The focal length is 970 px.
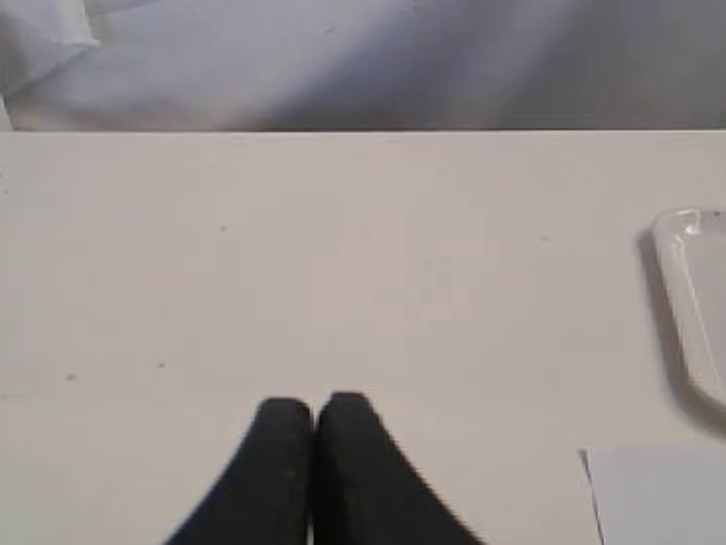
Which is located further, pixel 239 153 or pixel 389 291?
pixel 239 153

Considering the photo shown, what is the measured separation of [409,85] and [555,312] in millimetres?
473

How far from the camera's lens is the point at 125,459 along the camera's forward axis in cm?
42.4

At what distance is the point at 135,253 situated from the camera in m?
0.58

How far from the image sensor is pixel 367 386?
469 mm

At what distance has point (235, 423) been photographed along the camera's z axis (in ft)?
1.46

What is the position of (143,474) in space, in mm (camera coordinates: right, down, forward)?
(-95, 87, 415)

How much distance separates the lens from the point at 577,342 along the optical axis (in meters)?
0.50

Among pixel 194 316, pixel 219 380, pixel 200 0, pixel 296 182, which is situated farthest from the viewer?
pixel 200 0

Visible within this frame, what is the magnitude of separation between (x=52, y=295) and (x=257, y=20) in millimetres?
449

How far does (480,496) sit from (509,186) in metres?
0.30

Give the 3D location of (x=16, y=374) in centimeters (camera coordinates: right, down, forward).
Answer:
(-17.2, 5.1, 47.7)

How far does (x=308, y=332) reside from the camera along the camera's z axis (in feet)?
1.67

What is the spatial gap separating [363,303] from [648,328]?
0.15 m

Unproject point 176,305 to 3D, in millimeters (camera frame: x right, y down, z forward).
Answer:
(-103, 18, 533)

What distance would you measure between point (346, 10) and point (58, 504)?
2.027 ft

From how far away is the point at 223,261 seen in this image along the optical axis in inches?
22.62

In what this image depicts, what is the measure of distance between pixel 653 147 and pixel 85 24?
520mm

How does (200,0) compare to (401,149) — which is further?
(200,0)

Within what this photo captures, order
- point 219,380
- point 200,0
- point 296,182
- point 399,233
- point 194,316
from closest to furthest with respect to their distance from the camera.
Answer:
1. point 219,380
2. point 194,316
3. point 399,233
4. point 296,182
5. point 200,0

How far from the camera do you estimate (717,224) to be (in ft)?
2.01

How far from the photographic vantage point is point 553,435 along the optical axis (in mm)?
439

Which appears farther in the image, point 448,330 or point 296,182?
point 296,182
